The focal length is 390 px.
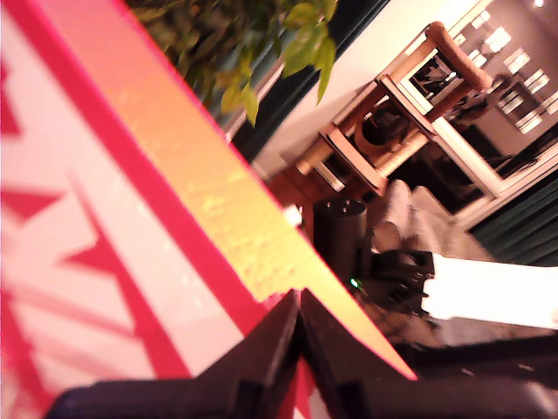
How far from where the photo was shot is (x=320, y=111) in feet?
7.35

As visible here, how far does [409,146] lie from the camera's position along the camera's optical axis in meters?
2.26

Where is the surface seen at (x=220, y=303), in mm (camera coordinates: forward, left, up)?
(128, 22, -28)

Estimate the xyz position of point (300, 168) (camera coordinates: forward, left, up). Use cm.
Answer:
(239.7, -6.9, 30.2)

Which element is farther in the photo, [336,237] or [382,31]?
[382,31]

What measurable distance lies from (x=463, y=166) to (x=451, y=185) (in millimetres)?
166

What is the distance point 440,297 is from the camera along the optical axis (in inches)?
16.96

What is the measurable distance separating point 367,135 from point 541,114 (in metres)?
1.43

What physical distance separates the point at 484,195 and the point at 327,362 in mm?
3170

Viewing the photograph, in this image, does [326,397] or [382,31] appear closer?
[326,397]

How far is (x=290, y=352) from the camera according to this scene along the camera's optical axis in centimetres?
10.3

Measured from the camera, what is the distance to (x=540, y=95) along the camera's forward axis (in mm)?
2752

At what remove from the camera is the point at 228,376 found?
0.08m

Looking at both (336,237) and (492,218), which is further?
(492,218)

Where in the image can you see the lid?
[131, 217]

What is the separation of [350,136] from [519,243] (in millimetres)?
1671

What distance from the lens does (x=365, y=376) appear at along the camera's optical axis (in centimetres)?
7.9

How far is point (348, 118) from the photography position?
7.351ft
